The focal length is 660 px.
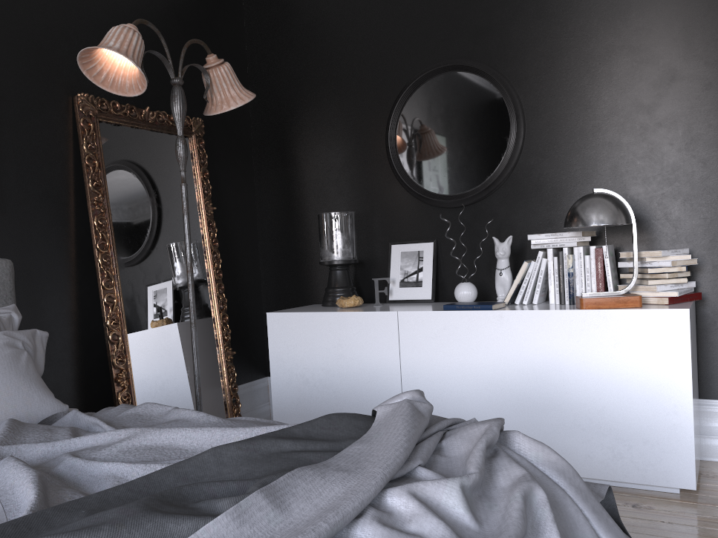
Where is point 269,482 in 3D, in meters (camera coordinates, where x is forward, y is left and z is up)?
(1.39, 0.19, -0.46)

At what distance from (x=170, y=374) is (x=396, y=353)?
137 cm

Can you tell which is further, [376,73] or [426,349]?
[376,73]

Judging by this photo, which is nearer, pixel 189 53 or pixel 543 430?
pixel 543 430

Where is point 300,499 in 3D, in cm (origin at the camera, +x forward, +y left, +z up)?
(138, 12, -49)

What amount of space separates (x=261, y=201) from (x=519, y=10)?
221 centimetres

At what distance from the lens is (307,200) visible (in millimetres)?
4765

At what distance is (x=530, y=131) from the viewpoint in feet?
13.0

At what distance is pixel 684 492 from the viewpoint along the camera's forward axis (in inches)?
123

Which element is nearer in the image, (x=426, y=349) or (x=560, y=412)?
(x=560, y=412)

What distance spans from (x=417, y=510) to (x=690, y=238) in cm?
284

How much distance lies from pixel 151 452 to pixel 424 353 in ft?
6.75

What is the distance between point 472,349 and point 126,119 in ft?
7.83

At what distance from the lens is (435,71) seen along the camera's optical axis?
4.19 m

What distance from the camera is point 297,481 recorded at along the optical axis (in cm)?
144

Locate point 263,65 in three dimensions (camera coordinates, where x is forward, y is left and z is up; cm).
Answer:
(490, 71, 151)

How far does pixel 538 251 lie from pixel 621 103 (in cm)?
94

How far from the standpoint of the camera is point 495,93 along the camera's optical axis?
403 cm

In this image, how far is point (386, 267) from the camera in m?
4.48

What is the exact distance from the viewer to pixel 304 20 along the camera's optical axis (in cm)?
470

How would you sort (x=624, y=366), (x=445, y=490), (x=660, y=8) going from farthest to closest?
(x=660, y=8) > (x=624, y=366) > (x=445, y=490)

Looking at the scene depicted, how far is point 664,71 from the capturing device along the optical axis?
11.8 feet

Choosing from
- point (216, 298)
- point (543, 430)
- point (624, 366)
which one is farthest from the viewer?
point (216, 298)
